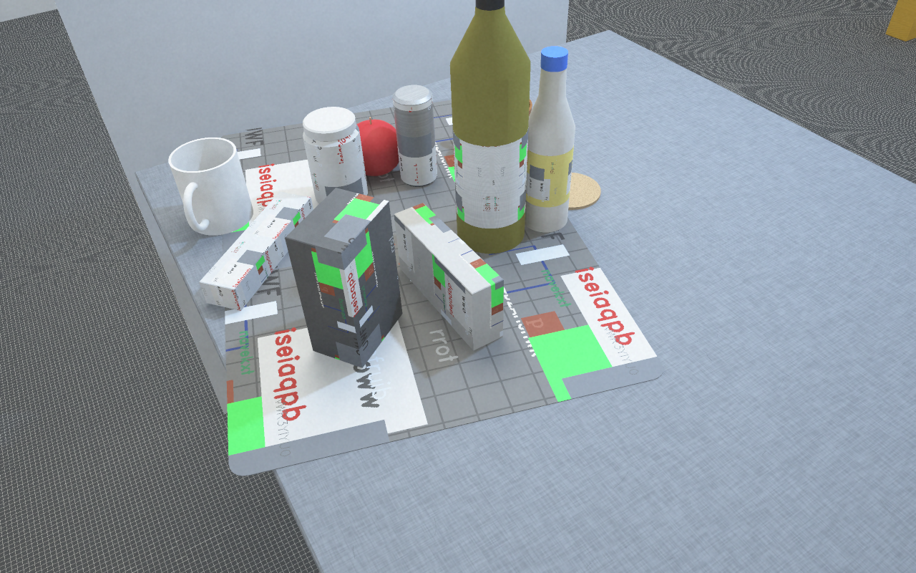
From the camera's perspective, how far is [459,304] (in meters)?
0.75

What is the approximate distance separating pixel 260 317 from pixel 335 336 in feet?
0.43

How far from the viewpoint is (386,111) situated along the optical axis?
118.0cm

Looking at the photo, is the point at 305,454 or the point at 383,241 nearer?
the point at 305,454

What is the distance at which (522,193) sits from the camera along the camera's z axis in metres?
0.86

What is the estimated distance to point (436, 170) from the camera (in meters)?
1.02

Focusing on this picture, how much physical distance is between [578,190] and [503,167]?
0.21 metres

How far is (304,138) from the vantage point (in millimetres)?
918

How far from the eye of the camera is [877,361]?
0.74m

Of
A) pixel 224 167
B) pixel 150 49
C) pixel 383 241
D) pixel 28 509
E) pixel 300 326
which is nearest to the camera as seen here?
pixel 383 241

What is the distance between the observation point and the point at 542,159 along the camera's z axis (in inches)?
33.49

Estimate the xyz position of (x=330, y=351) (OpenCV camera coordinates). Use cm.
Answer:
(-13.7, 7.0, 76.4)

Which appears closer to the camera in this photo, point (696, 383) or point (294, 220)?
point (696, 383)

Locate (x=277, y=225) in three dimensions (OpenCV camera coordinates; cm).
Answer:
(-22.8, -7.6, 89.5)

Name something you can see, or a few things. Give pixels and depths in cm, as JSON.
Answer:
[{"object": "box", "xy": [450, 276], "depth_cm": 74.5}]

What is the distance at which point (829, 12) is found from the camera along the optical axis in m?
3.27

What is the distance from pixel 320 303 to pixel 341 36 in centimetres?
73.1

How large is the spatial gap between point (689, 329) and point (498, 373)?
222 millimetres
